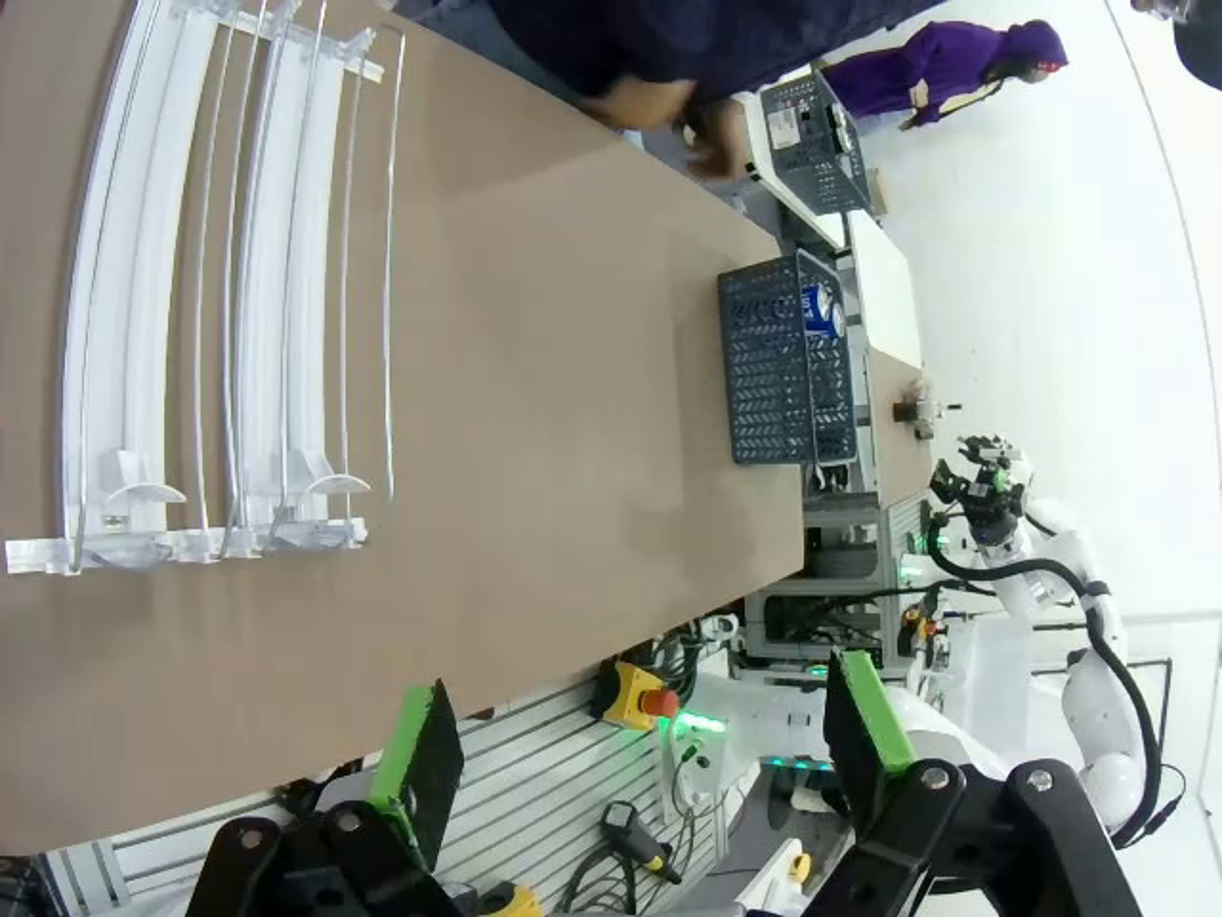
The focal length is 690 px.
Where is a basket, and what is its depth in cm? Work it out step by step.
Location: (787, 373)
Opposite edges: (778, 258), (795, 460)
Size in the image = sqrt((795 - 778)**2 + (460 - 258)**2) = 203 px
Actual size ~ 27.8 cm
Depth = focal length * actual size / size in the image = 690 * 27.8 / 203 = 94.5 cm
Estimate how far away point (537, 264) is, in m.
0.628
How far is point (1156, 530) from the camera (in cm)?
333.0
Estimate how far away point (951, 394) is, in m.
4.002
